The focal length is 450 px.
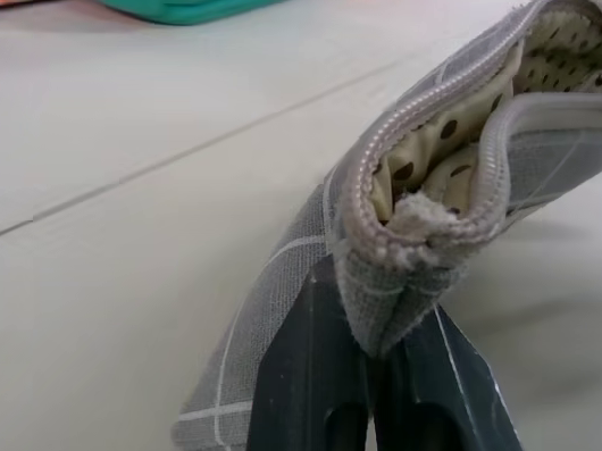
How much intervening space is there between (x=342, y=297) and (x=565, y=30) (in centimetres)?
9.8

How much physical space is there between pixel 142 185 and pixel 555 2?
191 millimetres

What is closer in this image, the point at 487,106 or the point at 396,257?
the point at 396,257

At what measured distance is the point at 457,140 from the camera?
0.079 m

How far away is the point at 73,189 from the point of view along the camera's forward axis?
0.223 m

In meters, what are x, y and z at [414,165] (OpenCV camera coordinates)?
(0.018, -0.010, 0.072)

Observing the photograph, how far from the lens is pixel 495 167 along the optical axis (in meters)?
0.066

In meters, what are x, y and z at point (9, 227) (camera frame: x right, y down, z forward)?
(-0.128, 0.001, 0.201)

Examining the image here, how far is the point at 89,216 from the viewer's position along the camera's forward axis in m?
0.210

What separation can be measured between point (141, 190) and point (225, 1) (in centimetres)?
22.8

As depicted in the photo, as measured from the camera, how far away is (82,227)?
204mm

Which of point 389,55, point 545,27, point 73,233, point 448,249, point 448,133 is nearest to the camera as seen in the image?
point 448,249

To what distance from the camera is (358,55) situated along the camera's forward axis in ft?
1.199

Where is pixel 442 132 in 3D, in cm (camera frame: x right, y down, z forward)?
(2.4, -1.6, 7.5)

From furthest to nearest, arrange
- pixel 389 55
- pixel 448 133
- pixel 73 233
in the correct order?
pixel 389 55 → pixel 73 233 → pixel 448 133

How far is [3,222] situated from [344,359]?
19.9 cm

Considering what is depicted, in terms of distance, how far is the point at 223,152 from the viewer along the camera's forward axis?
0.254m

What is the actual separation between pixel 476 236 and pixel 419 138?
2.4 cm

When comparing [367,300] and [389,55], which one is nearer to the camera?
[367,300]

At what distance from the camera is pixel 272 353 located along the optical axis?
0.211 ft

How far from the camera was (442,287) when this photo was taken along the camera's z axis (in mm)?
57
